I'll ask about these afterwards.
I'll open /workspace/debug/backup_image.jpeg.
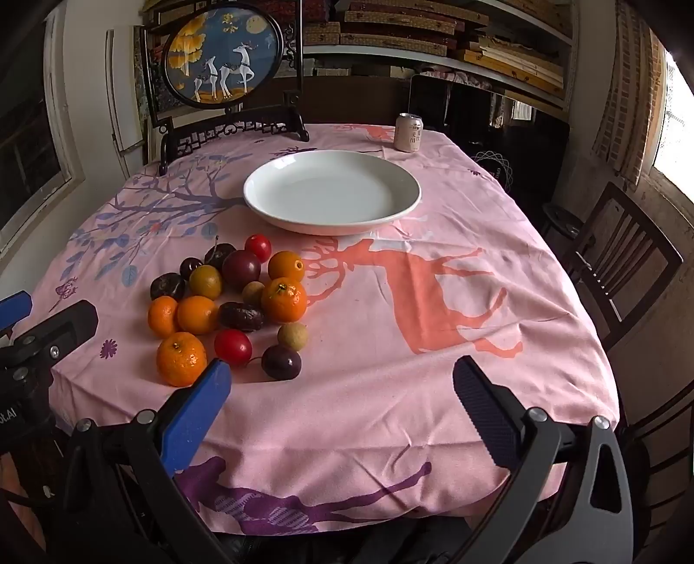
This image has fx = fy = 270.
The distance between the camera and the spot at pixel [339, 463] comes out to 5.8in.
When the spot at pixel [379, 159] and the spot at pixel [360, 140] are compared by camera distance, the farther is the spot at pixel [360, 140].
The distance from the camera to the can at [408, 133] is 21.0in.
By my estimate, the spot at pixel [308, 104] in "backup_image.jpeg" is 43.6in from the camera.
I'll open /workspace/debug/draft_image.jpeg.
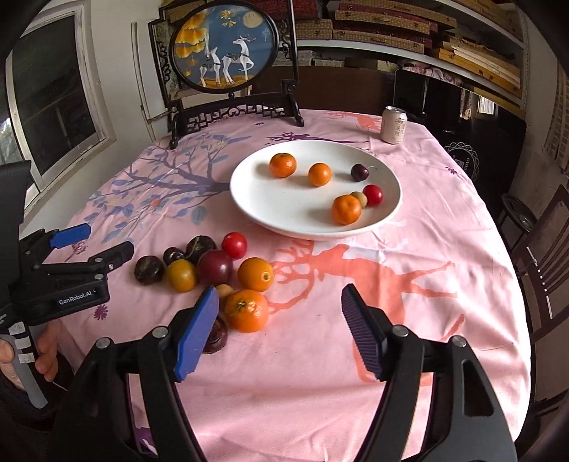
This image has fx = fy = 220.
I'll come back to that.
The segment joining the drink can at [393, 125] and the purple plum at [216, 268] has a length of 19.7in.
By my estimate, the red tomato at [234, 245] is 9.4in from the camera.
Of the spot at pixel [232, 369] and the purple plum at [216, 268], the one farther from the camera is the purple plum at [216, 268].
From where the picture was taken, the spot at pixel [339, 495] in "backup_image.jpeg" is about 5.3in away.
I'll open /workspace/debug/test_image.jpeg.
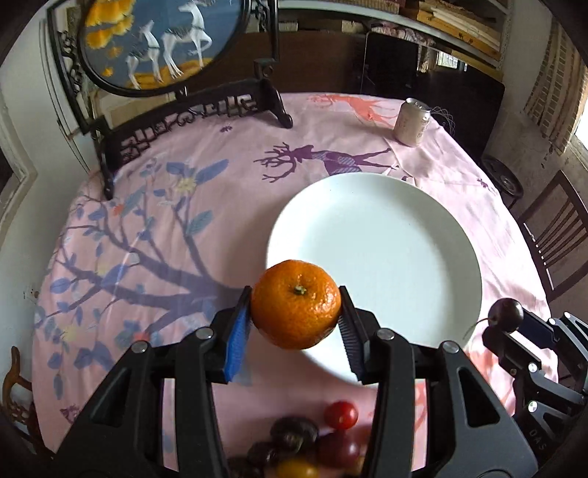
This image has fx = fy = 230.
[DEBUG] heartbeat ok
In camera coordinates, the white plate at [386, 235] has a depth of 10.3in.
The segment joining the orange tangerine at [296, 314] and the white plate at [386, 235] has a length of 8.1in.
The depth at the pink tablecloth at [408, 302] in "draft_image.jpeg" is 7.7in.
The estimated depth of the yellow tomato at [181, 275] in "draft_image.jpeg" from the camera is 8.3in.
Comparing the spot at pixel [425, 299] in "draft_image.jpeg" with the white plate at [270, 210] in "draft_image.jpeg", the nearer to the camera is the spot at pixel [425, 299] in "draft_image.jpeg".
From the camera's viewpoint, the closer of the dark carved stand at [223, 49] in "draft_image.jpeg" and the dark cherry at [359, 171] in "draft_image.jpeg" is the dark cherry.
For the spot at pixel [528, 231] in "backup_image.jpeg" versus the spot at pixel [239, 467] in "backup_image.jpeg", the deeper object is the spot at pixel [528, 231] in "backup_image.jpeg".
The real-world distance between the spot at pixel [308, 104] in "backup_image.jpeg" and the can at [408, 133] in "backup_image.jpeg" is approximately 33.6in.
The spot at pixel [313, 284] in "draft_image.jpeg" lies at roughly 8.9in from the camera.
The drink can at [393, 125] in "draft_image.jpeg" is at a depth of 17.2in.
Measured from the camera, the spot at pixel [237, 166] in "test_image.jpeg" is 13.1in away.
